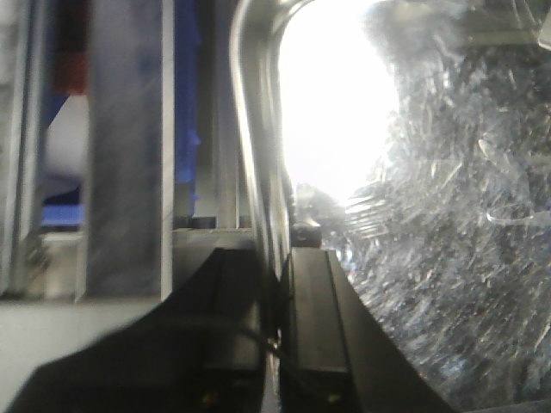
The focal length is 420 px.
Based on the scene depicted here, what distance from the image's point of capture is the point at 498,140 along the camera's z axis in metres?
0.24

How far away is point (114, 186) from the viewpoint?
21.8cm

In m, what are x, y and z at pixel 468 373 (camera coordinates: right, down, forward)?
(0.115, 0.105, 0.241)

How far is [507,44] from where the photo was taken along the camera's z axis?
24.3 cm

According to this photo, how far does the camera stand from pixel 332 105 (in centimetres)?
24.1

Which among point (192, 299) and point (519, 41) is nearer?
point (192, 299)

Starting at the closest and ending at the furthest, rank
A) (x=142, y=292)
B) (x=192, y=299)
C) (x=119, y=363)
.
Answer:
(x=119, y=363) → (x=192, y=299) → (x=142, y=292)

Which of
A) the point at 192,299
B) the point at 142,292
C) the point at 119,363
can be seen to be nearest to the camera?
the point at 119,363

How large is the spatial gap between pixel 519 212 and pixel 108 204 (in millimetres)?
227

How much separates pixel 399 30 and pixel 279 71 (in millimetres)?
71

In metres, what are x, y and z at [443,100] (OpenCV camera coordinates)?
(0.102, -0.050, 0.243)

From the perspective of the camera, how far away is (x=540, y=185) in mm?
245

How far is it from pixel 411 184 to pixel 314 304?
6.82 inches

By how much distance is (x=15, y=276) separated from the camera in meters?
0.23

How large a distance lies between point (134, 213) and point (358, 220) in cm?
12.2

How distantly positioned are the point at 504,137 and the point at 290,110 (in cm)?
12.3

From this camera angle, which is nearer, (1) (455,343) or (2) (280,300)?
(2) (280,300)

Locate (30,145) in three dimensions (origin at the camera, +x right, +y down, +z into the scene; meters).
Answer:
(-0.125, -0.022, 0.229)

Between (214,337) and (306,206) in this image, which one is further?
(306,206)

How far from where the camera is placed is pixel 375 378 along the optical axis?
6.5 cm

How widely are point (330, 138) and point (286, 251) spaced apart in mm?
138

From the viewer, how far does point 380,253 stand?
0.24m

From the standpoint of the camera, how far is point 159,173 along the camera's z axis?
0.716ft
